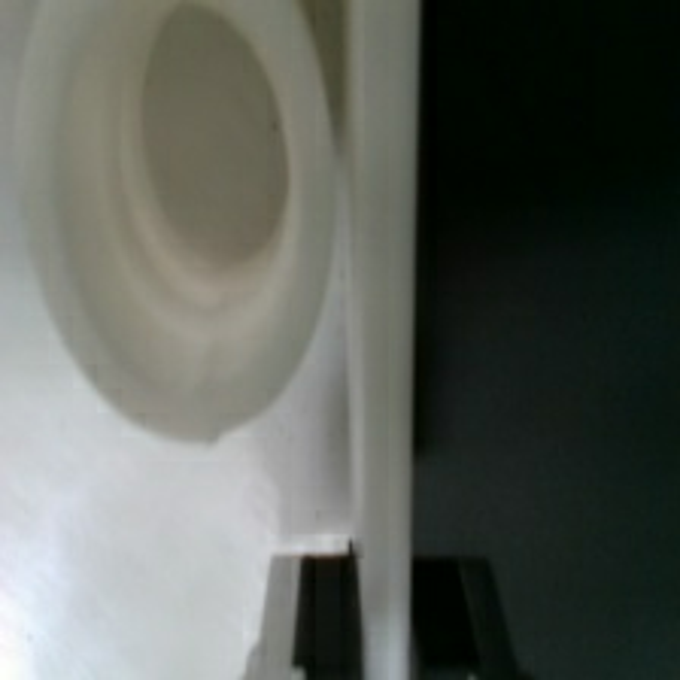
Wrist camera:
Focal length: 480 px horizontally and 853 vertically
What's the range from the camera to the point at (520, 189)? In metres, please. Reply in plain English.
It's roughly 0.086 m from the lens.
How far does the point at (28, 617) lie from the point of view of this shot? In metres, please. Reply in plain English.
Close to 0.084 m.
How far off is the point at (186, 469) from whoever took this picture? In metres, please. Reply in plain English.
I'd estimate 0.091 m.
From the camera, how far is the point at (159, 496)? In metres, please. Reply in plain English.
About 0.093 m.
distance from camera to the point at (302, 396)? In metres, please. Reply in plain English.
Somewhere near 0.088 m.
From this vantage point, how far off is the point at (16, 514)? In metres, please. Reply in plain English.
0.089 m or so.
